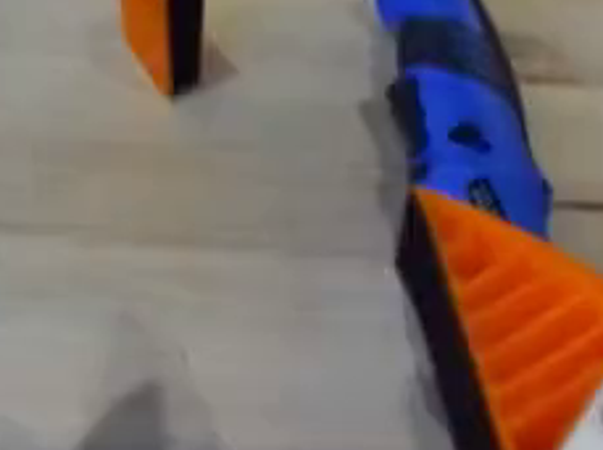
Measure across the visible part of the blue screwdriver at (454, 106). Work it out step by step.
Actual size ≈ 5.0 cm
Edge pixels: (397, 125), (515, 87)
Apparent size = sqrt((515 - 397)^2 + (125 - 87)^2) = 124 px
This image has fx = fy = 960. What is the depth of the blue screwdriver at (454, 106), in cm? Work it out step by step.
Distance = focal length * actual size / apparent size = 960 * 5.0 / 124 = 38.7 cm
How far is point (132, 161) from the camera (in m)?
0.425
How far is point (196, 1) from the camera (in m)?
0.372
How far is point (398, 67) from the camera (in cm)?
41.9
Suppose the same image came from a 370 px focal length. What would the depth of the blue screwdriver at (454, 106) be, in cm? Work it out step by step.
Distance = focal length * actual size / apparent size = 370 * 5.0 / 124 = 14.9 cm
